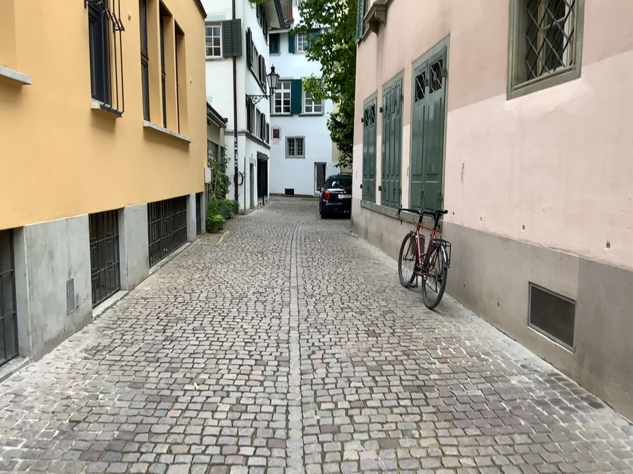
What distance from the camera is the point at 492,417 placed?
3176mm

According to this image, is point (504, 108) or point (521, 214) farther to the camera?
point (504, 108)

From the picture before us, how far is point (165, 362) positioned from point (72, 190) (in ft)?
5.82

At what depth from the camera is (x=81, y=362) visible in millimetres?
3953

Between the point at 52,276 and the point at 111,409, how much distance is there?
5.01ft

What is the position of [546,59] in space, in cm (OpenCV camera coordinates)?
(190, -144, 426)

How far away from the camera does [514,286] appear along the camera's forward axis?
453 cm

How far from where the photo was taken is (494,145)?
194 inches

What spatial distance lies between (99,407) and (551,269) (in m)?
3.31

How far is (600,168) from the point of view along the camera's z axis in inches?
133

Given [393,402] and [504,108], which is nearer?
[393,402]

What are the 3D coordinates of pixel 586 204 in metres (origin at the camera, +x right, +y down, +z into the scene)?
(1.84, -0.22, 3.53)

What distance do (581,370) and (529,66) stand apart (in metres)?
2.51

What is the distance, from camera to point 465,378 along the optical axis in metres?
3.79

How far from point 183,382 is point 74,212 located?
1980mm

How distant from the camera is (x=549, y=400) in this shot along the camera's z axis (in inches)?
134

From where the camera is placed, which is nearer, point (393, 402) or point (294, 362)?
point (393, 402)

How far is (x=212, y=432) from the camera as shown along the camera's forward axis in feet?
9.96

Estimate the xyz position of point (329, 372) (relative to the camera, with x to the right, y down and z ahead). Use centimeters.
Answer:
(13, 102, 396)

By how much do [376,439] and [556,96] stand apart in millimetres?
2800

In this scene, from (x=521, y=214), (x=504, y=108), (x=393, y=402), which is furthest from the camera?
(x=504, y=108)

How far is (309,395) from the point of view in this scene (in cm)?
358

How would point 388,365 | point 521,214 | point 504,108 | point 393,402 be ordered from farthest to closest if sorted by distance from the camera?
point 504,108, point 521,214, point 388,365, point 393,402
